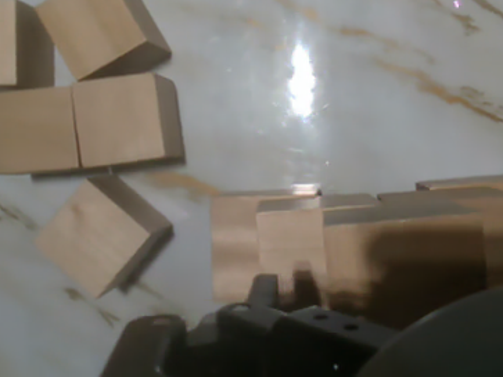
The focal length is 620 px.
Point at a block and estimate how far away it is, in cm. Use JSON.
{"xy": [96, 18], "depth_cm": 36.2}
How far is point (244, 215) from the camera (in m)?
0.348
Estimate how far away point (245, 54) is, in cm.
40.8
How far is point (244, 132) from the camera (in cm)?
40.7
